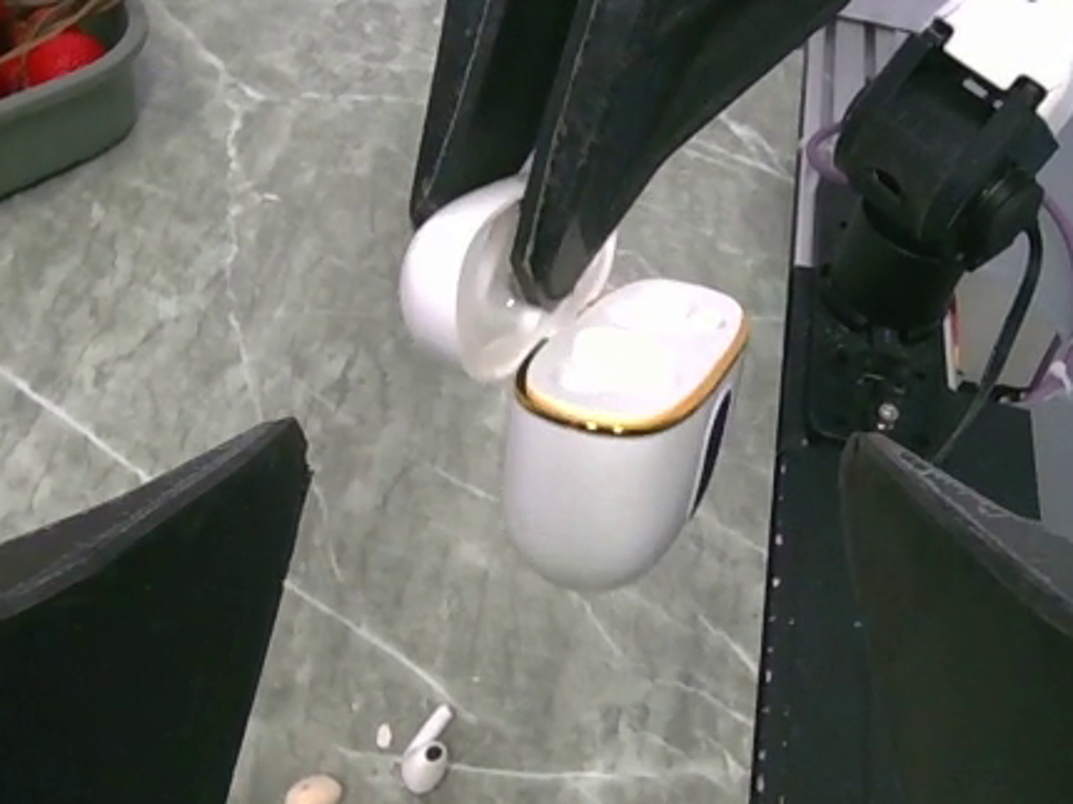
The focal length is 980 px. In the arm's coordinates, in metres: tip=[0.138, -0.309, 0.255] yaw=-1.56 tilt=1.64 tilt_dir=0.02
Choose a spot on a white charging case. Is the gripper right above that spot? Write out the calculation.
White charging case: at (622, 373)
Where the gripper would land: (571, 452)
Offset right in the picture ≈ 0.004 m
Offset up in the picture ≈ -0.010 m (measured parallel to the ground, though from here the point appears above the landing spot)
Picture right, in the arm's axes = (cos(yaw), sin(yaw)) = (cos(-1.56), sin(-1.56)) = (0.011, -1.000)
Picture up, in the arm's axes = (-sin(yaw), cos(yaw)) = (1.000, 0.011)
Move = offset right * picture right + offset up * picture up = 0.004 * (0.011, -1.000) + (-0.010) * (1.000, 0.011) = (-0.010, -0.004) m
Target = tip + move = (0.138, -0.309) + (-0.010, -0.004) = (0.128, -0.313) m
Distance to move = sqrt((-0.010)^2 + (-0.004)^2) = 0.011 m
Lined up (within 0.02 m)? 0.011 < 0.02, so yes
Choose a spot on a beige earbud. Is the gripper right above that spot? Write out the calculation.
Beige earbud: at (310, 797)
Where the gripper would land: (571, 452)
Offset right in the picture ≈ -0.065 m
Offset up in the picture ≈ 0.019 m (measured parallel to the ground, though from here the point appears below the landing spot)
Picture right, in the arm's axes = (cos(yaw), sin(yaw)) = (cos(-1.56), sin(-1.56)) = (0.011, -1.000)
Picture up, in the arm's axes = (-sin(yaw), cos(yaw)) = (1.000, 0.011)
Move = offset right * picture right + offset up * picture up = -0.065 * (0.011, -1.000) + 0.019 * (1.000, 0.011) = (0.018, 0.065) m
Target = tip + move = (0.138, -0.309) + (0.018, 0.065) = (0.156, -0.244) m
Distance to move = sqrt(0.018^2 + 0.065^2) = 0.067 m
Lined up (within 0.02 m)? 0.067 >= 0.02, so no
